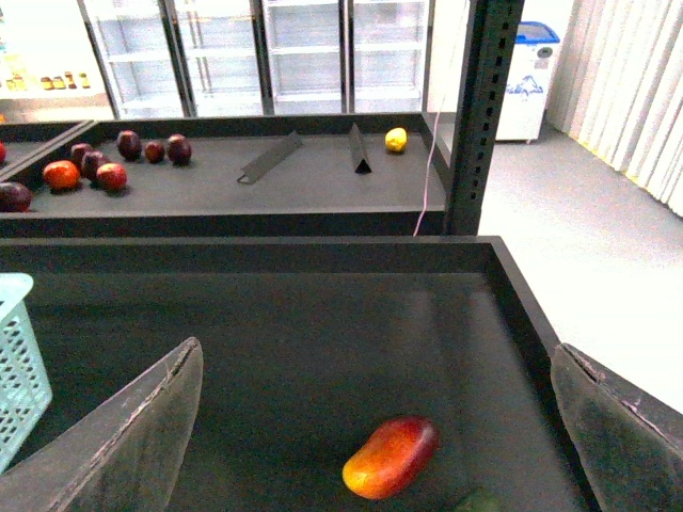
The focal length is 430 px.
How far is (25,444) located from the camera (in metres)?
0.513

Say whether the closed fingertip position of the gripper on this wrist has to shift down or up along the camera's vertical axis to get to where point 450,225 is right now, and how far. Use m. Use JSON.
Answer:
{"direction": "up", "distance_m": 0.091}

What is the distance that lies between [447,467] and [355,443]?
110 mm

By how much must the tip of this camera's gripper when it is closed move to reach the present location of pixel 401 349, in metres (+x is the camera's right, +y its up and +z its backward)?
(0.084, -0.114, -0.556)

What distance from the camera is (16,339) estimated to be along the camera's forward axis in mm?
489

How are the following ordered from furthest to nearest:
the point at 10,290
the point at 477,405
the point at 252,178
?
the point at 252,178 > the point at 477,405 > the point at 10,290

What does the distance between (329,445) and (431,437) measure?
123mm

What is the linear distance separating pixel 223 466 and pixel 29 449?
0.239 m

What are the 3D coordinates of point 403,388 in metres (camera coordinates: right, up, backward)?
(0.086, -0.177, -0.590)

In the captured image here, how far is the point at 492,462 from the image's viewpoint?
0.493 meters

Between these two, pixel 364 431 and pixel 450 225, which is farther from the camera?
pixel 450 225

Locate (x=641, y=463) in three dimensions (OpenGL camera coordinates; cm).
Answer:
(5.2, -3.5, -7.4)

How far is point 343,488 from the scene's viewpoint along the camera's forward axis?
46.9 cm

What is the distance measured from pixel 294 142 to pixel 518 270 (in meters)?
0.912

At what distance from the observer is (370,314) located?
28.57 inches

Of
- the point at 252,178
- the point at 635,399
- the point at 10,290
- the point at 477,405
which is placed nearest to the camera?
the point at 635,399

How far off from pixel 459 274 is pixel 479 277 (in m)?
0.038

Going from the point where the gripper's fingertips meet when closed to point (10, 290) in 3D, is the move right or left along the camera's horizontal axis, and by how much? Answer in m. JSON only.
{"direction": "left", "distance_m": 0.386}

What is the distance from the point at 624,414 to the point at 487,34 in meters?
0.669

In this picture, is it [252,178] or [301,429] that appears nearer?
[301,429]

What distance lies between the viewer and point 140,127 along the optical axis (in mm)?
1468

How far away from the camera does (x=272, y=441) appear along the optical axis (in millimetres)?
521

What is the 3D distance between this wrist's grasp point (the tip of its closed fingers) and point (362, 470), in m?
0.409

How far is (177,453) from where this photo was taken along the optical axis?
0.281 ft

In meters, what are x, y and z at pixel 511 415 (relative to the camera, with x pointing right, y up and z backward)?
(0.221, -0.201, -0.549)

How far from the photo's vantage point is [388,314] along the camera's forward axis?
0.726 meters

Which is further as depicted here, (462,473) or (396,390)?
(396,390)
